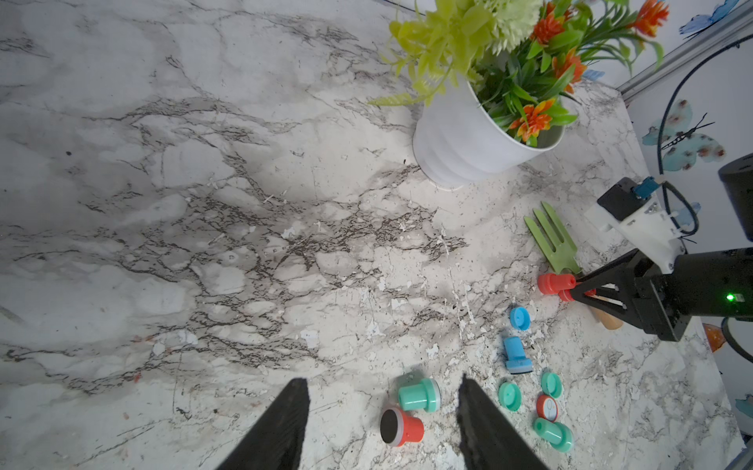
Do you disagree or agree: the gripper isn't to the left of the blue cap at pixel column 519, row 315 in the wrist camera image.
Answer:
disagree
Swinging the camera to the left, is the green fork at pixel column 558, row 248 lost from view earlier or later than the middle of the current shot?
Answer:
earlier
